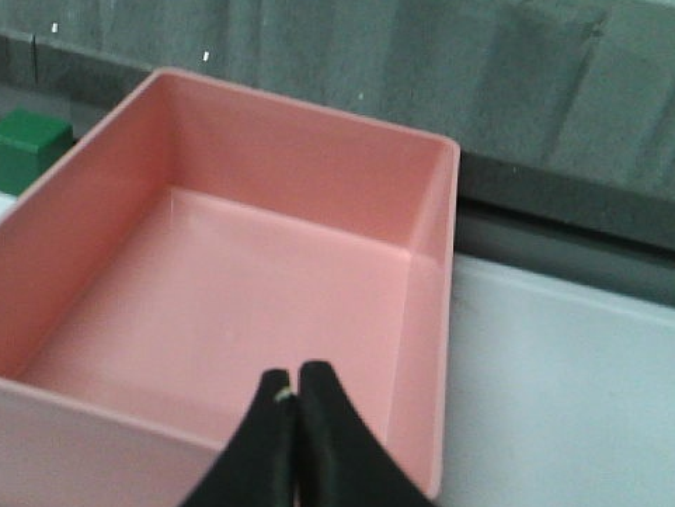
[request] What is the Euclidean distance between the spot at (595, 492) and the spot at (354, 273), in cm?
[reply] 21.7 cm
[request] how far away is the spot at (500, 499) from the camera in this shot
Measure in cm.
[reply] 40.3 cm
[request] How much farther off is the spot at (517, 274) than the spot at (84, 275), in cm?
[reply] 12.8 cm
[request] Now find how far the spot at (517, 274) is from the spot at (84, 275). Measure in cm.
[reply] 34.2 cm
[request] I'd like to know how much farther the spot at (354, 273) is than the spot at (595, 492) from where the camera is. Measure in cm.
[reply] 11.6 cm
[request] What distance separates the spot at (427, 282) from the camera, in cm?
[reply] 44.9 cm
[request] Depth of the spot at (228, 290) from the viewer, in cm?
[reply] 49.2 cm
